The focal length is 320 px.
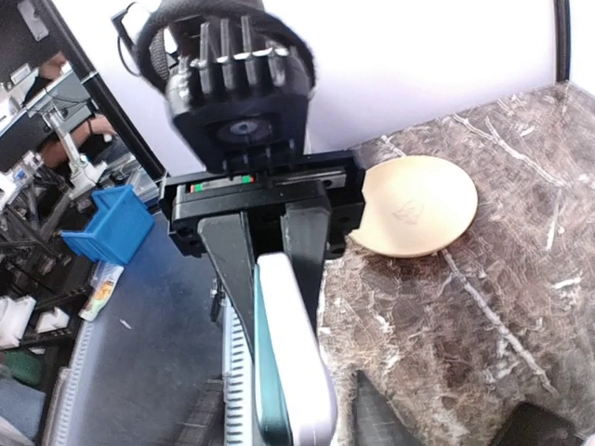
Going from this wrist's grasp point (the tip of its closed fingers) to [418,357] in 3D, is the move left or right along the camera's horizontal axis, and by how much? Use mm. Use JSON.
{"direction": "right", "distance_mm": 140}

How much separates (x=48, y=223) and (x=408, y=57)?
10.649ft

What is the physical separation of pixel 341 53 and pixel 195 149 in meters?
0.556

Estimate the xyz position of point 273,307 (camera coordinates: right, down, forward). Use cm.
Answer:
(-0.5, 2.6, 9.6)

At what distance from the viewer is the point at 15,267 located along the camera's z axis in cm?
197.5

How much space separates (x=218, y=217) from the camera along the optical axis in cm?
13.5

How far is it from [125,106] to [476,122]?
0.703 metres

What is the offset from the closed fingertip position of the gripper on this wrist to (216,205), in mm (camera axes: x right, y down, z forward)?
(-32, -60, 44)

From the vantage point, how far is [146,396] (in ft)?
1.278

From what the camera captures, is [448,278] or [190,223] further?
[448,278]

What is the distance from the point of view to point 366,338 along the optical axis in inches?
13.64

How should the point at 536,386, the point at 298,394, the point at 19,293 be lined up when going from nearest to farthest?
the point at 298,394, the point at 536,386, the point at 19,293

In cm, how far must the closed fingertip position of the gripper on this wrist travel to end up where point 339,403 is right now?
26.0

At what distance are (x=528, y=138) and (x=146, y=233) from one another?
0.813 m

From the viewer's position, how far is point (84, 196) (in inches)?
42.66

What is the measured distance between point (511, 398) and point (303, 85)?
0.339m

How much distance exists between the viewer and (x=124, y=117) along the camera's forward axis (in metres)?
0.570

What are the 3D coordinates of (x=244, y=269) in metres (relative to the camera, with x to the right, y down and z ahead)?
(-0.018, 0.019, 0.126)

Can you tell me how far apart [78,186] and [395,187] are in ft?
3.769

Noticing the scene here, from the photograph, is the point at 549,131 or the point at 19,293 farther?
the point at 19,293

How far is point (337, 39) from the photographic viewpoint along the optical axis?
0.526 meters

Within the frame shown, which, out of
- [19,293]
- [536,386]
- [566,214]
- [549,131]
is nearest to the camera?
[536,386]

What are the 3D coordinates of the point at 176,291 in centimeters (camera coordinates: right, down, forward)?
(-19.7, 11.8, 52.4)

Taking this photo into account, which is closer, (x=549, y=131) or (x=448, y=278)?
(x=448, y=278)

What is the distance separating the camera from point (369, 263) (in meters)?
0.418

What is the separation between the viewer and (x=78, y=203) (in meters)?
1.102

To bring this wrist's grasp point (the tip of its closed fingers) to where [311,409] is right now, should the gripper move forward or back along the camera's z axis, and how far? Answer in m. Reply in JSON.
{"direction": "back", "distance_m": 0.025}
